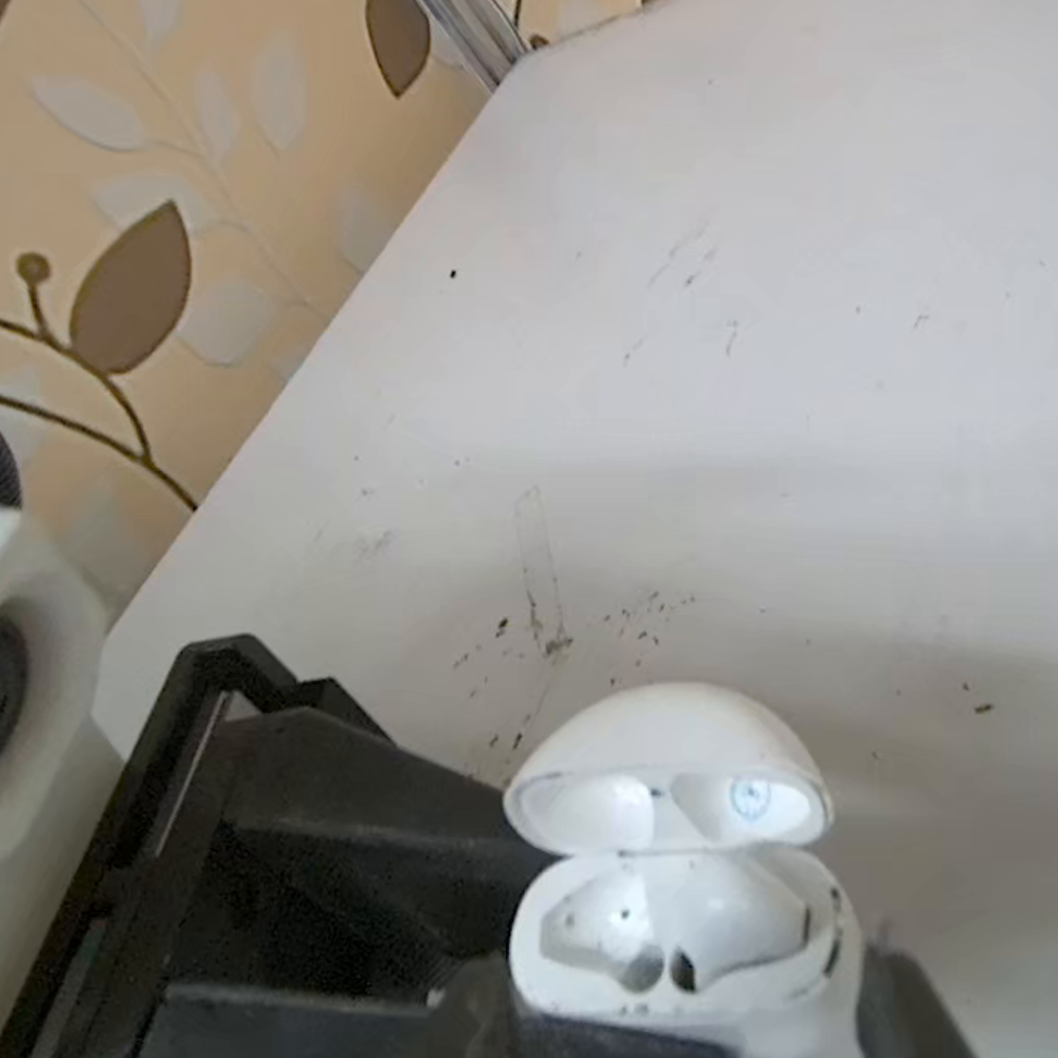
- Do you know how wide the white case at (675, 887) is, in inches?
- 1.6 in
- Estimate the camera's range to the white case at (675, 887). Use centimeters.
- 13.8 cm
